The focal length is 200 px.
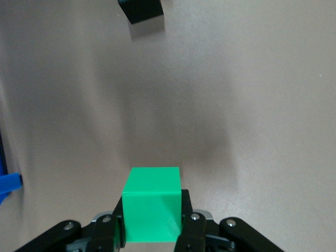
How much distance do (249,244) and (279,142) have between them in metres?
0.114

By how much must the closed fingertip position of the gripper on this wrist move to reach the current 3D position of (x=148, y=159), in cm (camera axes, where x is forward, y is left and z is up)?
(3.3, 0.9, 2.8)

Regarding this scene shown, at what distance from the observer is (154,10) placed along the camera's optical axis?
0.189 meters

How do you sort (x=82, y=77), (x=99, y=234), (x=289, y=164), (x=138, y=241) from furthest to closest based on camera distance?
(x=82, y=77) > (x=289, y=164) > (x=138, y=241) > (x=99, y=234)

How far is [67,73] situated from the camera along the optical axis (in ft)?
0.703

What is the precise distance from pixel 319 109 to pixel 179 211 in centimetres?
15.1

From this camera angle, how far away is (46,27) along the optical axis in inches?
8.68

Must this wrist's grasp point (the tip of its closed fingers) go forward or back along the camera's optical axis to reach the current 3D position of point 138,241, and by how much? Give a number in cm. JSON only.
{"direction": "back", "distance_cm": 4.2}

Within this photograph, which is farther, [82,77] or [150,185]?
[82,77]

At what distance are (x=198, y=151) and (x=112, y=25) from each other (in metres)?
0.154

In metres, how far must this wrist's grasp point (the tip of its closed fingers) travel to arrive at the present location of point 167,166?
0.039

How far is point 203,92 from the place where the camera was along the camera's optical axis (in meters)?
0.191

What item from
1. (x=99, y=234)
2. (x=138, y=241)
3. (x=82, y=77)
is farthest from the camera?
(x=82, y=77)

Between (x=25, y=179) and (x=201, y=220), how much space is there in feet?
0.665

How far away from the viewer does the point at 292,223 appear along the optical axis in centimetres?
17.4

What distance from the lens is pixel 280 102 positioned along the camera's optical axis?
0.589 feet

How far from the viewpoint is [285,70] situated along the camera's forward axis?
0.589 feet

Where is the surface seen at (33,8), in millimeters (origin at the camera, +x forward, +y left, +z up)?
(224, 151, 131)

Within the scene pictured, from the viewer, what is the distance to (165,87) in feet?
0.645

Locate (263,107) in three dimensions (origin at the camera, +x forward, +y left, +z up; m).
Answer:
(0.182, -0.084, 0.018)

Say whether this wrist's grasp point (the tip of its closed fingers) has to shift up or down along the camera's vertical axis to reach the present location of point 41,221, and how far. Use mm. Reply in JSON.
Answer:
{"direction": "down", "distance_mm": 41}

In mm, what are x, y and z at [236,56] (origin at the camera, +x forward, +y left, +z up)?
(187, -62, 65)

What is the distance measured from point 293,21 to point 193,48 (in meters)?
0.090

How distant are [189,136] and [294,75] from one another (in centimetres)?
10.8

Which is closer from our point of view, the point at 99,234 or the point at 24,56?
the point at 99,234

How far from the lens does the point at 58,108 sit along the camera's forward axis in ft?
0.704
